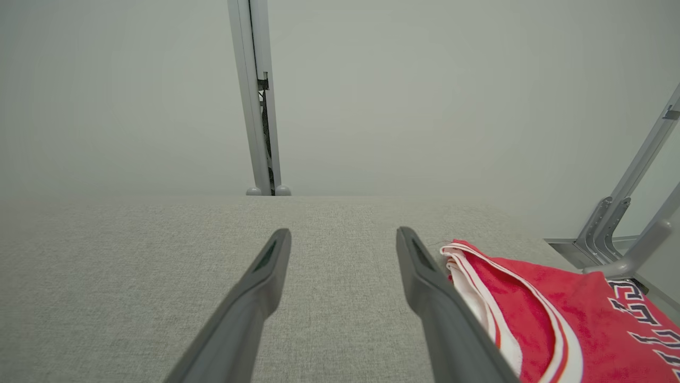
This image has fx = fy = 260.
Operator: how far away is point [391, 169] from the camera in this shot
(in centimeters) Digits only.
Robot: 68.4
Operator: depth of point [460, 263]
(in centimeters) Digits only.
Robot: 25.4
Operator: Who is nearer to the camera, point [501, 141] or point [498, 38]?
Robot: point [498, 38]
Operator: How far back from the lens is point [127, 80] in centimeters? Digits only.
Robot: 52.2
